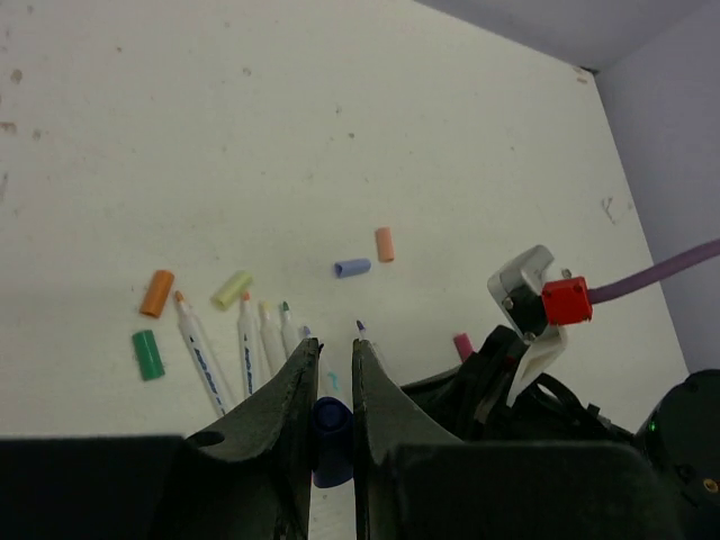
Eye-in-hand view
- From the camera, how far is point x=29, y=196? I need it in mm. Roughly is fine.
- 268 millimetres.
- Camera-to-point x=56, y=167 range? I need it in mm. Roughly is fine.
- 280 millimetres.
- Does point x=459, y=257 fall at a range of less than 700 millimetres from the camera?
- Yes.
